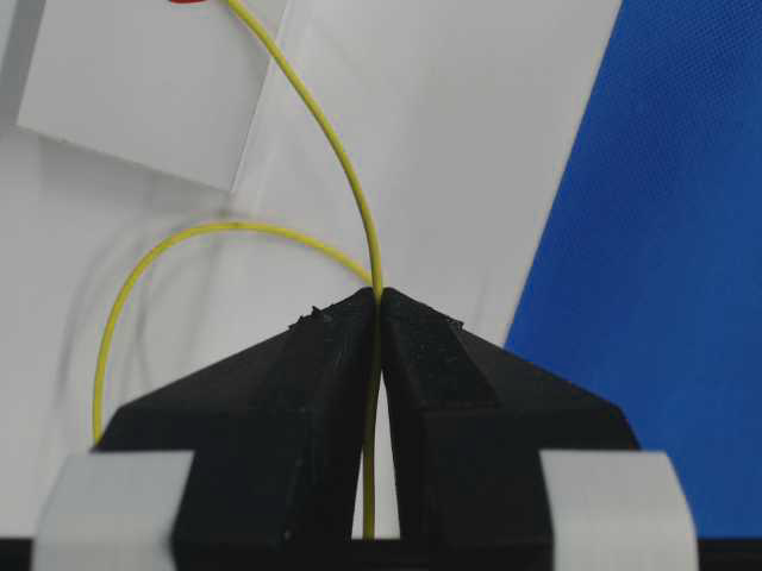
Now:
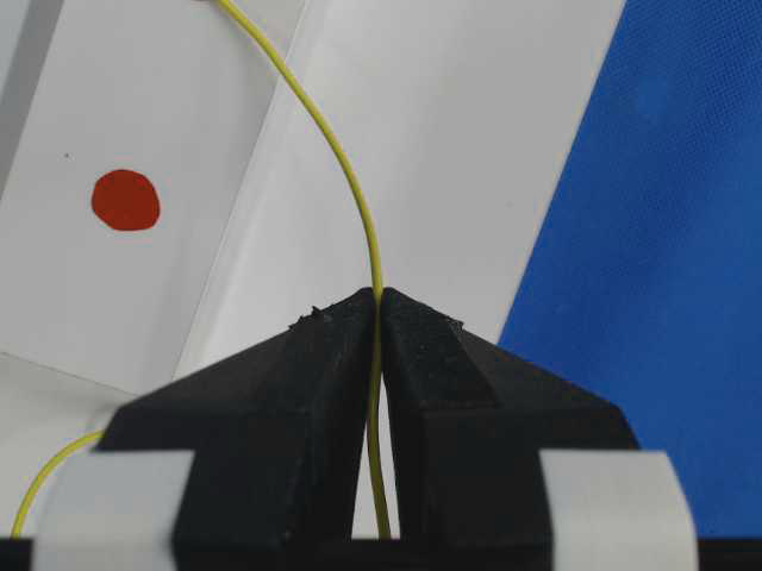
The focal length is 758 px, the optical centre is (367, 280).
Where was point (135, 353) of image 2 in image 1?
[215, 143]
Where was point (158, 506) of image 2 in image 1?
on the gripper
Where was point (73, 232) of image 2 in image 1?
[149, 18]
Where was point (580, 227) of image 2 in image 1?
[654, 20]
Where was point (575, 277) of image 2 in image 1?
[651, 73]
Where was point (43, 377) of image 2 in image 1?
[125, 174]
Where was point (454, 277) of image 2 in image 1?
[529, 68]
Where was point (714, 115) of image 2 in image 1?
out of view
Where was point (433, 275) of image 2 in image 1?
[508, 66]
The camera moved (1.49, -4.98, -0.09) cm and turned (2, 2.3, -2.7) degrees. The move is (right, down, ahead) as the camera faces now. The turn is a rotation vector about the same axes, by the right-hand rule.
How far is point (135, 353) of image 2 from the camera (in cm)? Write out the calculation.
Match in image 1: (215, 143)
Lens distortion: small
Corrected for the turn = (215, 143) rotated by (-2, -2.3, 2.7) degrees = (190, 161)
Parallax in y = 161 - 353 = -192 px
Pixels from centre = 161 - 280 = -119 px
Depth = (focal length * move down - pixels from centre * move ahead) / parallax = (758 * (-4.98) - (-119) * (-0.09)) / (-192) = (-3774.84 - 10.71) / (-192) = -3785.55 / (-192) = 19.7 cm
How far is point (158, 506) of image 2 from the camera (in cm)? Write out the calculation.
Match in image 1: it moves with the camera, so can't triangulate
Depth by eye ≈ 6.4 cm
